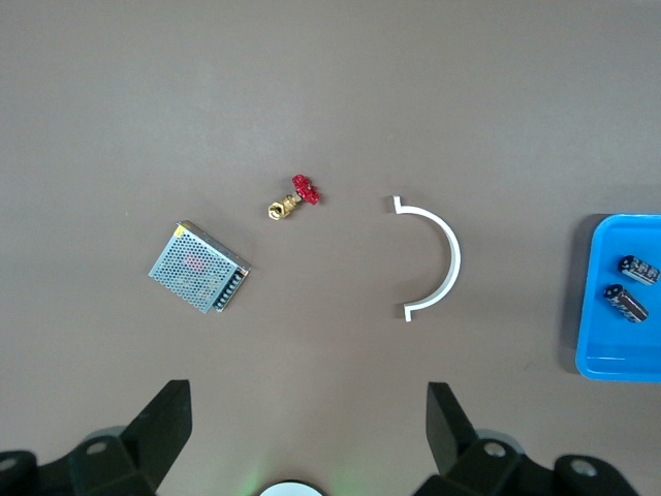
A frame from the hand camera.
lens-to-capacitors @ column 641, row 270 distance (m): 0.591
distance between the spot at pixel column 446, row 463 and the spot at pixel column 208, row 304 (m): 0.562
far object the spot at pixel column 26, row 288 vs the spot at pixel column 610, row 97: spot at pixel column 26, row 288
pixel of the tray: column 595, row 350
